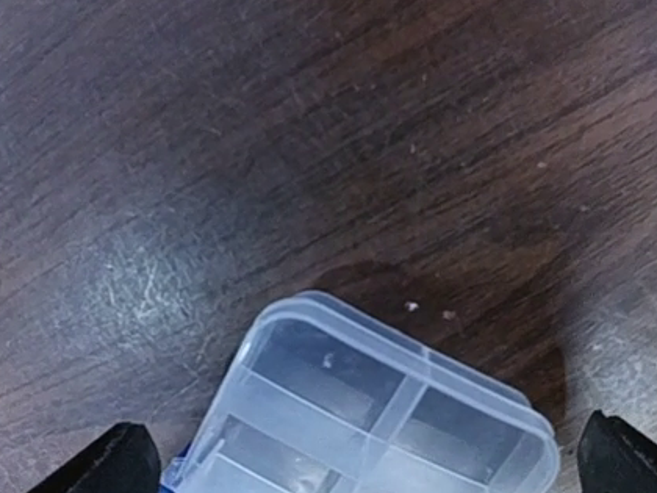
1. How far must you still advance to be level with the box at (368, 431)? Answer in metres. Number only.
0.015
